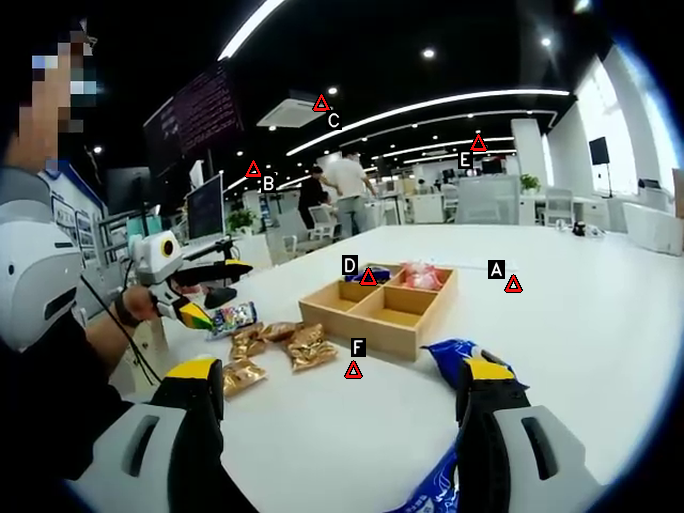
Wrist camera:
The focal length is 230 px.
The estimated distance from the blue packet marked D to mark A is 30 centimeters.
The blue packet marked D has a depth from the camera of 41 centimeters.
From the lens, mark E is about 481 centimeters away.
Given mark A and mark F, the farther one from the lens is mark A.
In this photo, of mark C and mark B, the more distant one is mark B.
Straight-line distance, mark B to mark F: 592 centimeters.
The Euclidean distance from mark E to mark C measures 470 centimeters.
